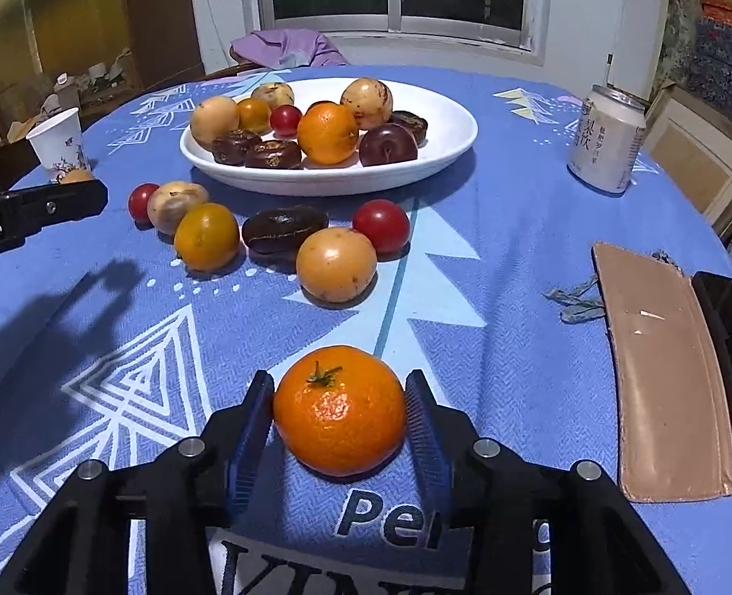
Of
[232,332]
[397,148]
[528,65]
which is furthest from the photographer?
[528,65]

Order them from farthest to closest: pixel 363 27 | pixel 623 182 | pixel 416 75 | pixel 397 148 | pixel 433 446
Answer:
pixel 363 27 → pixel 416 75 → pixel 623 182 → pixel 397 148 → pixel 433 446

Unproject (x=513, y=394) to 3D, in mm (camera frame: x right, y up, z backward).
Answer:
(63, -41, -140)

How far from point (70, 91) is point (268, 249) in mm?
1399

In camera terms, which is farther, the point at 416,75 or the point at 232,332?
the point at 416,75

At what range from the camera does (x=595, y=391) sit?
0.140m

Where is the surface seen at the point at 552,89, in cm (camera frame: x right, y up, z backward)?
(32.8, 35.1, -47.7)

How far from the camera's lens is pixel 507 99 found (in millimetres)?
427

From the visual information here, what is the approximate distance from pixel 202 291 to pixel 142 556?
141 millimetres

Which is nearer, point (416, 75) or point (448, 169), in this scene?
point (448, 169)

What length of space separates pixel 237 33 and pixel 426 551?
1.611 metres

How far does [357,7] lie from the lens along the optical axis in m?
1.095

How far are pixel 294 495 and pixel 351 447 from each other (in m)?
0.036

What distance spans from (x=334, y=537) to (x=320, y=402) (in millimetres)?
51

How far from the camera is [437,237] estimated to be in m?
0.215

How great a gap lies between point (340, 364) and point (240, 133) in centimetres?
23.1

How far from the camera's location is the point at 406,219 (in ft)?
0.634

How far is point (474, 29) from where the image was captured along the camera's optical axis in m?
1.075

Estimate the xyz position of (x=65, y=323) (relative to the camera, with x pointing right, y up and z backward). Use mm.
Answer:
(-186, -18, -164)

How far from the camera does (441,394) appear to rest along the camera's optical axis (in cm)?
14.4

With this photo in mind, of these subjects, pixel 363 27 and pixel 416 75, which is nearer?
pixel 416 75

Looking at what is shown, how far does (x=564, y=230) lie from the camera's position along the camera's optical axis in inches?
8.77

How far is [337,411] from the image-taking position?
102mm
